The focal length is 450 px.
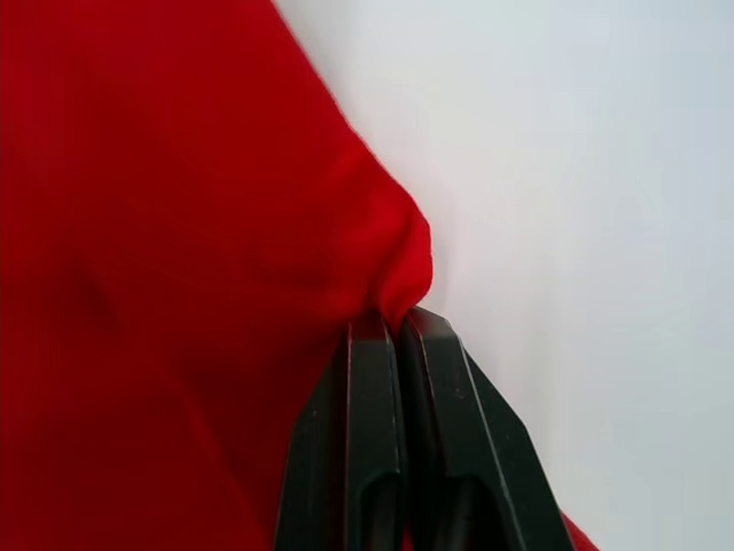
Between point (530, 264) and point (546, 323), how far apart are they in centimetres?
1.5

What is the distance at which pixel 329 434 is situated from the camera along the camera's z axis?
0.062m

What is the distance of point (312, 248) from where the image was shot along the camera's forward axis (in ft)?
0.309

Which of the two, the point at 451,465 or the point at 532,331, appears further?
the point at 532,331

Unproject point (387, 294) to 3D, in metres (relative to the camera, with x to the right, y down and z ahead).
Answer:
(0.003, 0.004, 0.089)

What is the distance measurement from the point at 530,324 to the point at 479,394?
0.168ft

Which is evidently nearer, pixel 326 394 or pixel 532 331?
pixel 326 394

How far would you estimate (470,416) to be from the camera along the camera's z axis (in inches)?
2.37

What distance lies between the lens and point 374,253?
9.3cm

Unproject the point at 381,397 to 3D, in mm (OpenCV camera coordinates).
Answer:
(2, 17, 62)

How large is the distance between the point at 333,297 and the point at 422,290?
18mm

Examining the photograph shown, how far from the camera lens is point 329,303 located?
91 mm

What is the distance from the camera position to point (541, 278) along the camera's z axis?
112mm

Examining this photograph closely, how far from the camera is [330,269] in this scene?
0.305 feet

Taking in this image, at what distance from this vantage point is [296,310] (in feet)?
0.303

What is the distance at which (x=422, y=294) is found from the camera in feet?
0.307

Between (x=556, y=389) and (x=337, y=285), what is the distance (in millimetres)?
62

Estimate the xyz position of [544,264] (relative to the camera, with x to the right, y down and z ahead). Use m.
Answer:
(0.044, -0.002, 0.113)

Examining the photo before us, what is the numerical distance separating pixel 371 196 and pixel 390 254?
0.58 inches
